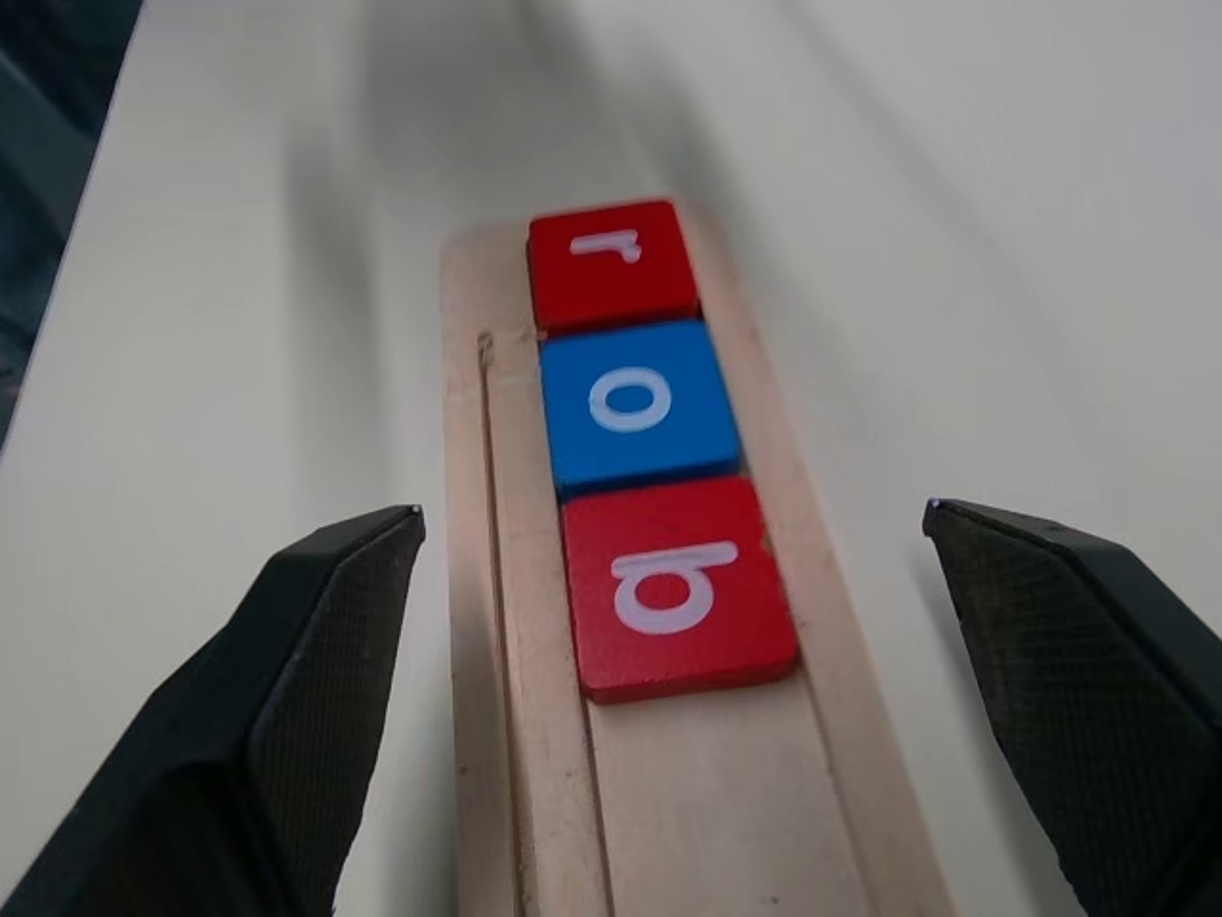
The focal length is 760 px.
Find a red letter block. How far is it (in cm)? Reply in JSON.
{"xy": [676, 597], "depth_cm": 11.5}
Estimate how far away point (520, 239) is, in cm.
16.4
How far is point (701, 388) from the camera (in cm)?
13.4
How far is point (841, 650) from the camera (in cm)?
11.5
